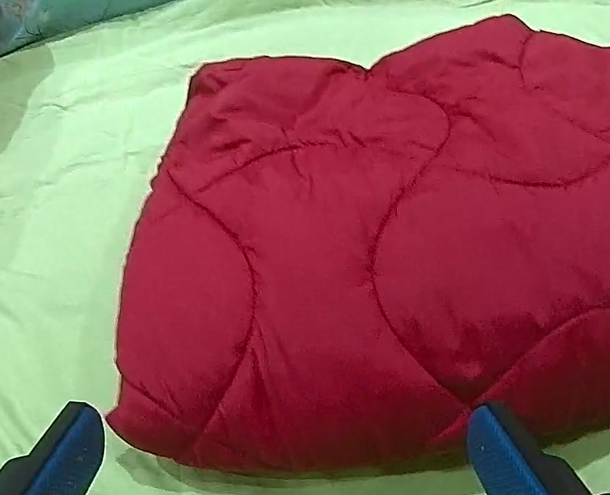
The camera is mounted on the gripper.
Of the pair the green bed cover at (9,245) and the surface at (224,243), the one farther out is the green bed cover at (9,245).
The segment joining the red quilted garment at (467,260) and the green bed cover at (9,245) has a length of 40 cm.
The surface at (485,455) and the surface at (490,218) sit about 15 cm from each other.
